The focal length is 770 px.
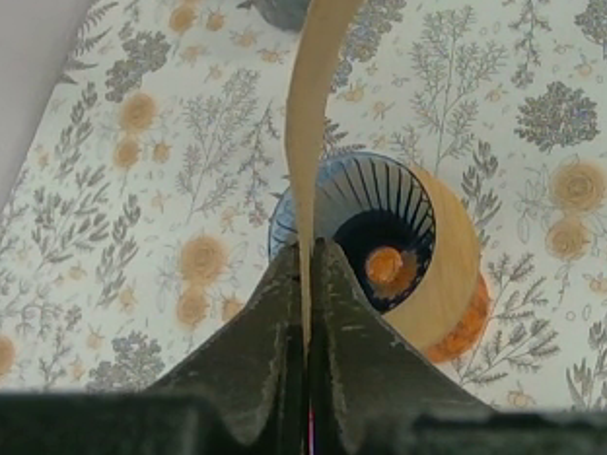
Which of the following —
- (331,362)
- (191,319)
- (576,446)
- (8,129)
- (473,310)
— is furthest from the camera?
(8,129)

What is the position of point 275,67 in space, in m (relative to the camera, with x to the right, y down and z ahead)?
(-0.026, -0.148, 0.694)

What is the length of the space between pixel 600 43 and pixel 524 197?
0.14 m

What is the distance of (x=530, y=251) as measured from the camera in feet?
1.85

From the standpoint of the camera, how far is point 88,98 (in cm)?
76.5

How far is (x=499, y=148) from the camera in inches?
23.44

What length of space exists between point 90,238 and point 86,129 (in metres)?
0.12

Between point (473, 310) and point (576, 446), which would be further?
point (473, 310)

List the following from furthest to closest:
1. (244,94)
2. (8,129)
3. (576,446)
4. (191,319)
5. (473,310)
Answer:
(8,129) → (244,94) → (191,319) → (473,310) → (576,446)

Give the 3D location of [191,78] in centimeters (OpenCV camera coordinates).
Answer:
(-10.7, -14.3, 72.4)

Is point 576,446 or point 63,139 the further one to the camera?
point 63,139

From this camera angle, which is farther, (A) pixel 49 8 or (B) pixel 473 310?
(A) pixel 49 8

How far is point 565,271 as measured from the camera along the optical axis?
55.2cm

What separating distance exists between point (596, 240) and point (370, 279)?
0.19 m

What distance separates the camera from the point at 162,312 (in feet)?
2.18

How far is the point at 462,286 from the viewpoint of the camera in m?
0.43

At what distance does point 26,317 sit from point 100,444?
73.0 cm

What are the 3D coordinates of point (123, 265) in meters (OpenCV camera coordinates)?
(-0.162, 0.033, 0.693)

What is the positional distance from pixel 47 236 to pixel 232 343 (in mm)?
678

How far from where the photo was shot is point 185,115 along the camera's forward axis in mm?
715

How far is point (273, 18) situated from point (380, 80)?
0.12 metres

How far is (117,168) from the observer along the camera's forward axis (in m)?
0.73

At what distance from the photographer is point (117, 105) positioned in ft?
2.46
